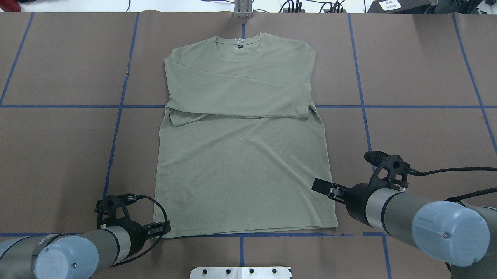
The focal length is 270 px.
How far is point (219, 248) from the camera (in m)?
0.741
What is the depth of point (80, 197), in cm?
78.6
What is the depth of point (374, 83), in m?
0.935
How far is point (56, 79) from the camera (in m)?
0.930
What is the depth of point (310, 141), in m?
0.854
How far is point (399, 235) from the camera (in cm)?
40.1
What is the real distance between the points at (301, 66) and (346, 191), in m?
0.546
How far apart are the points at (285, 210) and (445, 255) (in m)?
0.472
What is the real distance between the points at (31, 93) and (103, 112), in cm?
25.3
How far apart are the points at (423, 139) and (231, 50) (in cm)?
70.3
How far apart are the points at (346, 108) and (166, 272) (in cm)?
72.8
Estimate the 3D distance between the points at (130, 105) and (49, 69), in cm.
32.7
